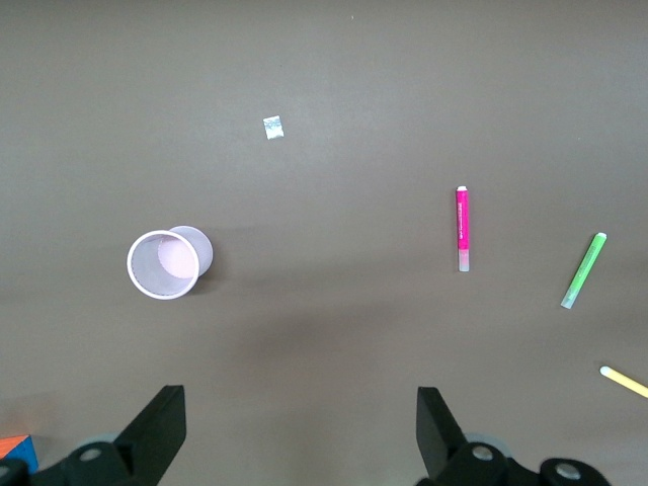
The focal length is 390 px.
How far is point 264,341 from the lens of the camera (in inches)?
24.48

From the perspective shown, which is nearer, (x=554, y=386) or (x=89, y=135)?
(x=89, y=135)

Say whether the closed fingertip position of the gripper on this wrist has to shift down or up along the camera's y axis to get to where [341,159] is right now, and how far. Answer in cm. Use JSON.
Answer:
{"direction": "up", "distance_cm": 19.2}

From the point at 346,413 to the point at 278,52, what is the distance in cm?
56.9

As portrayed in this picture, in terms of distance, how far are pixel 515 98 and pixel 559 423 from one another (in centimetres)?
55.1

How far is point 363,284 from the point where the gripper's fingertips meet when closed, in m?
0.455

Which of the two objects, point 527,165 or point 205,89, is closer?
point 205,89

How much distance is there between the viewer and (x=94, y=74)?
21.25 inches

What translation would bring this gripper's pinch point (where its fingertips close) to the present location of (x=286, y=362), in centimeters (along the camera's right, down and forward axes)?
(-5.6, 12.3, 46.6)

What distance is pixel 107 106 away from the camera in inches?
21.59

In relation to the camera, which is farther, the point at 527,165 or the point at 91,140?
the point at 527,165

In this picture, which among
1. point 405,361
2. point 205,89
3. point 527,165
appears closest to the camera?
point 205,89

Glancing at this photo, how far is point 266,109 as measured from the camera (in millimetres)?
560

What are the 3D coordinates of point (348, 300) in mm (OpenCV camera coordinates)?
(34, 83, 617)

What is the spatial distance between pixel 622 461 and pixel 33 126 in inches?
43.28

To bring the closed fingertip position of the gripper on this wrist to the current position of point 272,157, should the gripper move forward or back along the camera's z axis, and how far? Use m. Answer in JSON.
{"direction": "forward", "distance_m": 0.408}

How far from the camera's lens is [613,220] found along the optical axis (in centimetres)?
61.7

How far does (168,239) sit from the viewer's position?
0.567 m

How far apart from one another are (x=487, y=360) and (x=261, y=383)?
374 millimetres

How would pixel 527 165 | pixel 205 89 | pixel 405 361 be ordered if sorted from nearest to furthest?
pixel 205 89, pixel 527 165, pixel 405 361

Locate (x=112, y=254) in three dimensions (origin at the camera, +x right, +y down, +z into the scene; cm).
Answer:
(-32.1, 1.1, 58.5)

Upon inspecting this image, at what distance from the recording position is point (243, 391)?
63.5 centimetres

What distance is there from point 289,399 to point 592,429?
1.755ft

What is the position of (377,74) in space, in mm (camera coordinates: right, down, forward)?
(72, -248, 560)

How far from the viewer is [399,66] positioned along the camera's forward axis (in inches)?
22.03

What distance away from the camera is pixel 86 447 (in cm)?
10.5

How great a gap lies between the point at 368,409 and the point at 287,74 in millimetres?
539
